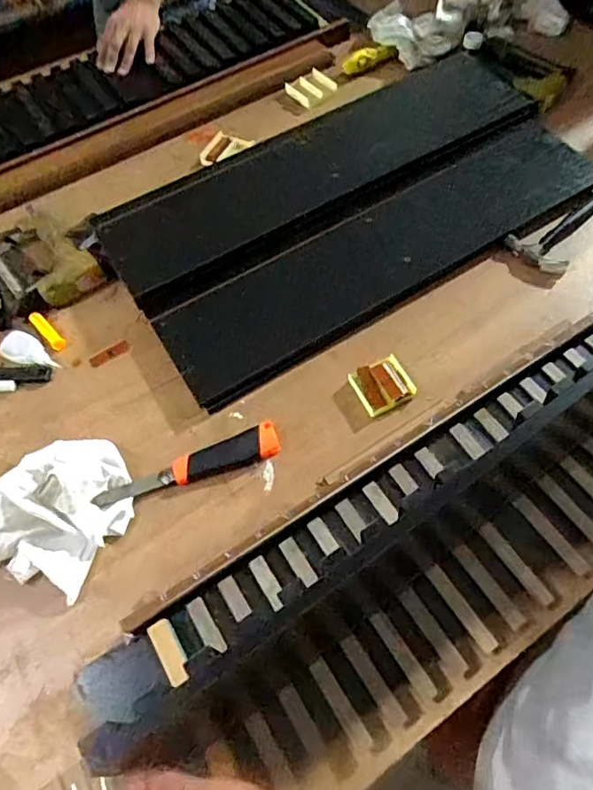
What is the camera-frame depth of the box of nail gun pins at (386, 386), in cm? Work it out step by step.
Edges: (359, 400), (406, 371)
True size across the line of sight ≈ 7.0 cm
Size in the image = √((406 - 359)² + (400 - 371)²) = 55 px
Focal length ≈ 540 px
Distance = focal length · true size / size in the image = 540 · 7.0 / 55 = 68.7 cm
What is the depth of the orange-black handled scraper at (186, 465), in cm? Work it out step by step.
Edges: (101, 508), (278, 432)
True size across the line of sight ≈ 22.7 cm
Size in the image = √((278 - 101)² + (508 - 432)²) = 193 px
Distance = focal length · true size / size in the image = 540 · 22.7 / 193 = 63.5 cm
